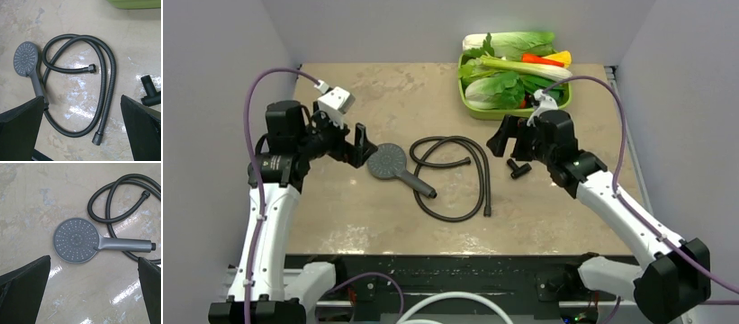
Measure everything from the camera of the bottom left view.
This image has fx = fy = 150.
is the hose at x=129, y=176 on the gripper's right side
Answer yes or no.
yes

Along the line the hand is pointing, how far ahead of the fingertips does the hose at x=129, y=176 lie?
Roughly 34.3 cm ahead of the tips.

